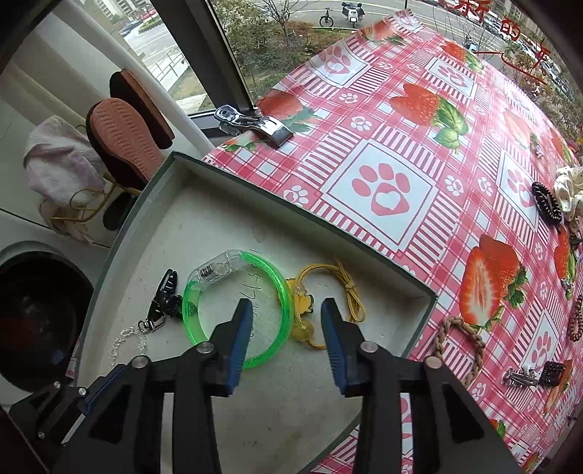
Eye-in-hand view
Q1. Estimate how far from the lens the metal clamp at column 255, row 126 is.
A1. About 18.2 centimeters.

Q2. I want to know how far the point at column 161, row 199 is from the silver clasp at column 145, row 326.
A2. About 10.7 centimeters.

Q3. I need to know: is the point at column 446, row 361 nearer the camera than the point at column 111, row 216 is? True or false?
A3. True.

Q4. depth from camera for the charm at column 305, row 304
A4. About 13.5 centimeters.

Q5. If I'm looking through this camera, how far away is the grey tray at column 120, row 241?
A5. About 14.6 centimeters.

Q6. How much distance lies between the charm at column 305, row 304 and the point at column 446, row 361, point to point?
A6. About 11.8 centimeters.

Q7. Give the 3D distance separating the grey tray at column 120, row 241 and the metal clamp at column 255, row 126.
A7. About 15.4 centimeters.

